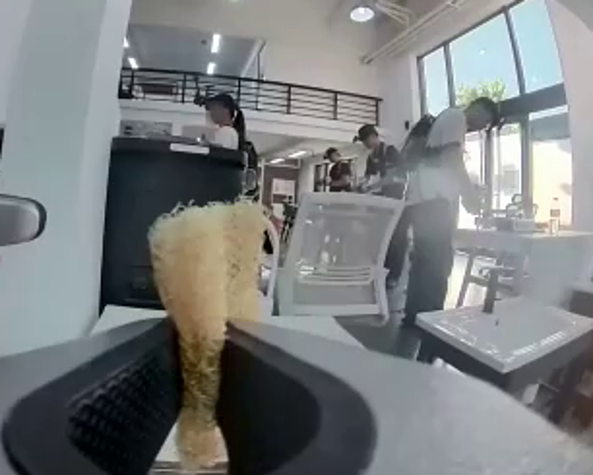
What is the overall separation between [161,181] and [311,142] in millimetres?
6164

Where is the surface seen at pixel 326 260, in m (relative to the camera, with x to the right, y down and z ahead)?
(0.122, 0.094, 1.243)

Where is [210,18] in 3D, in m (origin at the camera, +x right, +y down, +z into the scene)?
(-1.558, -4.594, 4.846)

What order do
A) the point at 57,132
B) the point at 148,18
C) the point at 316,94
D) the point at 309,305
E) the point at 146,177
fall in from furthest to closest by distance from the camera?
1. the point at 316,94
2. the point at 148,18
3. the point at 309,305
4. the point at 146,177
5. the point at 57,132

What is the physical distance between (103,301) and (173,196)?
42.6 centimetres

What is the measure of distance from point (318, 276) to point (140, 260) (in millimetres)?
697

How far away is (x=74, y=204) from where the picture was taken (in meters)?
0.50

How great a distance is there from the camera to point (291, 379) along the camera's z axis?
76 mm

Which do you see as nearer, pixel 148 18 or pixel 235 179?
pixel 235 179

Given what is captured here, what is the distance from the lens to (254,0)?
5.15 meters

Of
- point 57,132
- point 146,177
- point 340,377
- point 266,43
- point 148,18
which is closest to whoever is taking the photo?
point 340,377

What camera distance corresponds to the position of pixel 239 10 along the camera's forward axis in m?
5.05

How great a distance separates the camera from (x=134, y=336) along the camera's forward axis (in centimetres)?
8.3

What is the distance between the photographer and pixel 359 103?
6714 mm

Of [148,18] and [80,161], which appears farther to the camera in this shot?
[148,18]

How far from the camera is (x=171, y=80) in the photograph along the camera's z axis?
5.32 meters

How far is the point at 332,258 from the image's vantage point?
1.25 meters

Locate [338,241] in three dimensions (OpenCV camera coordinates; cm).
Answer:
(16.6, 1.6, 121.7)

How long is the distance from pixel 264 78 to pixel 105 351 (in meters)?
6.73

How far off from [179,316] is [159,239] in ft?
0.09

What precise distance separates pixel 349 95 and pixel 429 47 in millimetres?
2064

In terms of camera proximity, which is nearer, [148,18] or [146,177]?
[146,177]

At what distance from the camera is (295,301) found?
1190 millimetres
